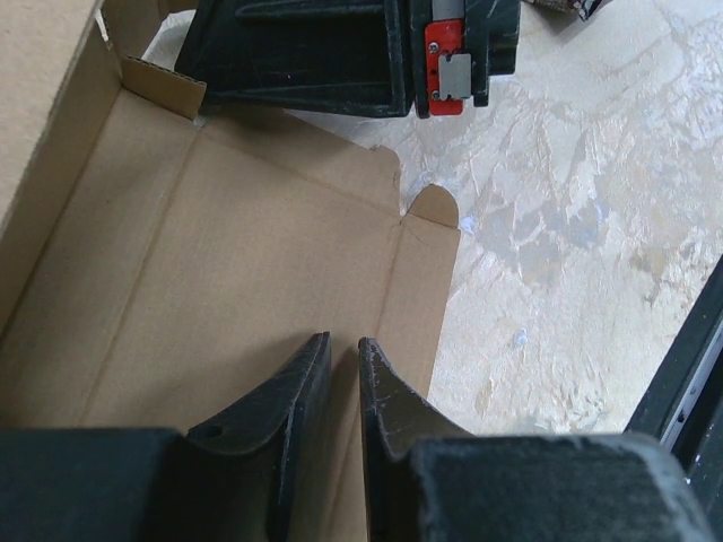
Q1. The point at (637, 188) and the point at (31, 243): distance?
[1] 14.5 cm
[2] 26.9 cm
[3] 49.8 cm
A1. 2

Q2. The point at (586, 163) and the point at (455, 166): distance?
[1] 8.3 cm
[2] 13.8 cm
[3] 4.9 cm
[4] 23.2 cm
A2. 1

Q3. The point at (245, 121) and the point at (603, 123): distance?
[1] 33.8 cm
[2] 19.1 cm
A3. 2

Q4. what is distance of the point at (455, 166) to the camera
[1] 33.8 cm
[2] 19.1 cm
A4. 2

